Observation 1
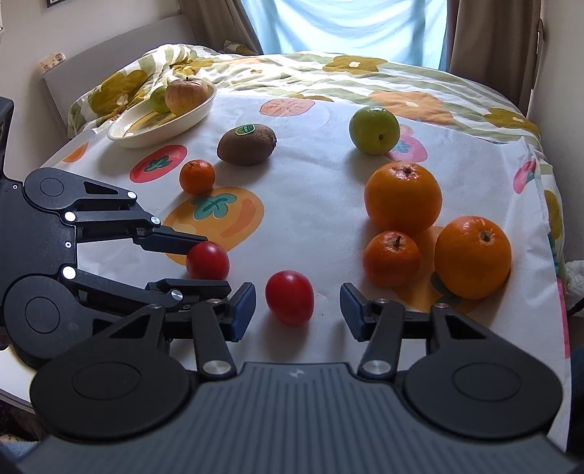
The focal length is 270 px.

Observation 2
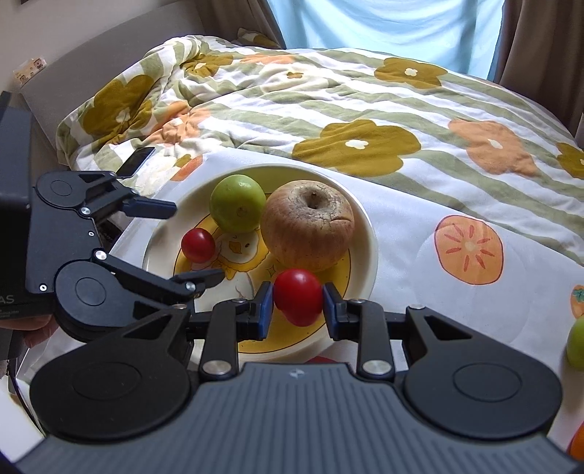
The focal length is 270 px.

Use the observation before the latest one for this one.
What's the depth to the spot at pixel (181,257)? 0.210 m
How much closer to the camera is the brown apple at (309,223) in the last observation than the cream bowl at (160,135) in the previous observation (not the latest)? 0.147 m
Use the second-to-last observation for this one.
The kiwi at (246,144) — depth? 0.264 m
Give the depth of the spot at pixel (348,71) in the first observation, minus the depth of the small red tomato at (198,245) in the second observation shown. 0.783 m
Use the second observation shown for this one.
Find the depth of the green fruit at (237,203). 0.229 m
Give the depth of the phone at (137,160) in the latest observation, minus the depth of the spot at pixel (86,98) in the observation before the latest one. -0.134 m
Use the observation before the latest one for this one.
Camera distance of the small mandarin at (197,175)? 0.245 m
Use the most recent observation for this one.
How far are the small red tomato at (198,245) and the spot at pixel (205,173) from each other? 0.138 m
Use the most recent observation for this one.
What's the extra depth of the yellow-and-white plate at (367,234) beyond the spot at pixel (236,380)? 0.155 m
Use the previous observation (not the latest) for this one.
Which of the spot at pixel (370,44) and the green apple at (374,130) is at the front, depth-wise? The green apple at (374,130)
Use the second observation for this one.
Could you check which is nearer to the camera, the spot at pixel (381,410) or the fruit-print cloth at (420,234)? The spot at pixel (381,410)
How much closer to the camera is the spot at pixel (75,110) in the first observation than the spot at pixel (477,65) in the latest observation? 0.131 m
